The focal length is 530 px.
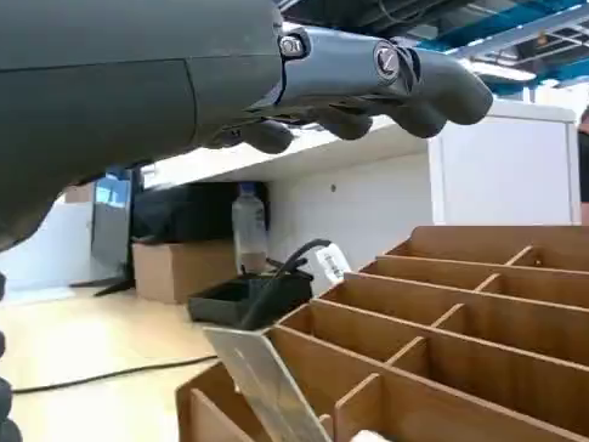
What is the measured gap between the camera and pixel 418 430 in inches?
6.60

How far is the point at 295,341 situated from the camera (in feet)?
0.771

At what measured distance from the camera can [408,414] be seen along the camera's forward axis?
0.172m

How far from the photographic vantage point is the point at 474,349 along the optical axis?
0.571 ft

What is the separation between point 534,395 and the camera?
0.502ft

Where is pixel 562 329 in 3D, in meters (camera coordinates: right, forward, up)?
(0.091, 0.169, -0.037)

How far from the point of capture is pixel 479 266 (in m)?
0.223

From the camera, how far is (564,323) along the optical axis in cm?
16.8

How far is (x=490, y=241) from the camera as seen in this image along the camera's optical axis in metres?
0.245

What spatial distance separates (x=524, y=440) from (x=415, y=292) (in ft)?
0.327

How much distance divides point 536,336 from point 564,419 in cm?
3.8

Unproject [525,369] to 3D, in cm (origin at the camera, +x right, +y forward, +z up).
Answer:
(7.2, 15.6, -4.6)

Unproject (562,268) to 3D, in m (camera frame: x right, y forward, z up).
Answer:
(0.114, 0.212, -0.020)

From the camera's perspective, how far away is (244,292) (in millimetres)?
734
